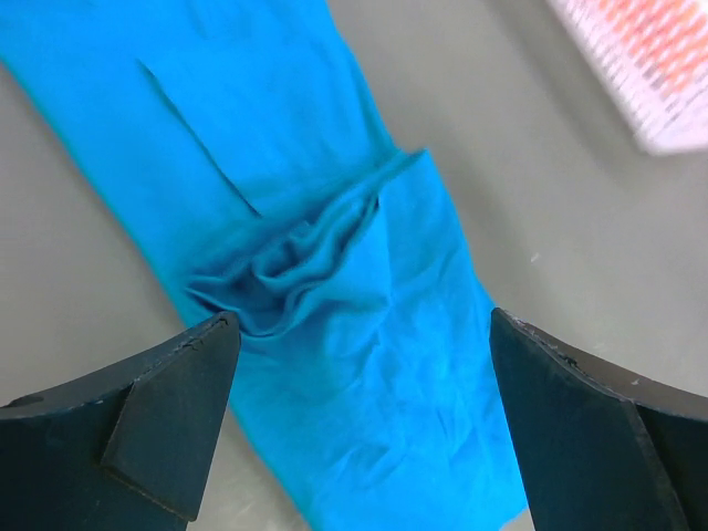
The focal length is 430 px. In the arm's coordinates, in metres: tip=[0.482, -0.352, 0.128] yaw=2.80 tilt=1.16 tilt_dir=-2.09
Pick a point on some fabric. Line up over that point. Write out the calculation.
Fabric: at (219, 121)
Spot straight below the gripper: (315, 338)
Offset right in the image ≈ -0.053 m
Offset up in the image ≈ 0.112 m
Image right, in the arm's axes = (cos(yaw), sin(yaw)) = (cos(2.80), sin(2.80)) = (-0.942, 0.335)
Image up, in the arm's axes = (-sin(yaw), cos(yaw)) = (-0.335, -0.942)
Move = offset right × image right + offset up × image up = -0.053 × (-0.942, 0.335) + 0.112 × (-0.335, -0.942) = (0.012, -0.123) m
Goal = tip + move = (0.482, -0.352) + (0.012, -0.123) = (0.494, -0.475) m
Distance to move = √(0.012² + (-0.123)²) = 0.124 m
Lined up before the move (within 0.02 m)? 0.124 ≥ 0.02, so no
